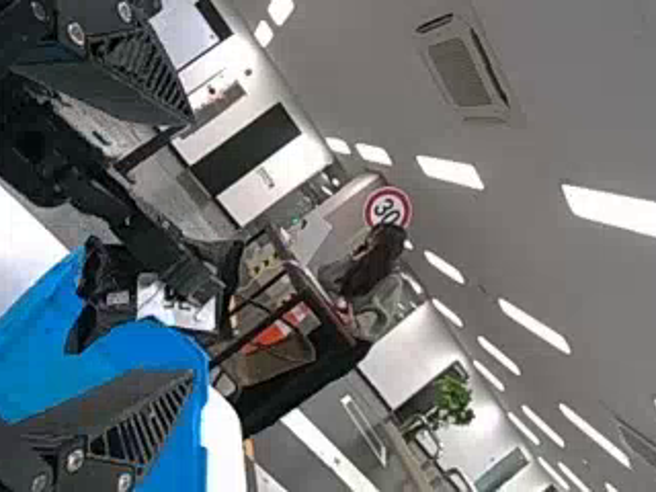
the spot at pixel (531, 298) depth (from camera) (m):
4.5
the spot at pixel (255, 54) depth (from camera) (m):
7.1
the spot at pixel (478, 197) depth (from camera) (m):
4.1
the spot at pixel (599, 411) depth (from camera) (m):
4.7
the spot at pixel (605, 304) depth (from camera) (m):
3.4
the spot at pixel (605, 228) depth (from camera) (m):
2.9
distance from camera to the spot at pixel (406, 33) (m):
3.4
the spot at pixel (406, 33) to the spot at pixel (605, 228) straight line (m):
2.1
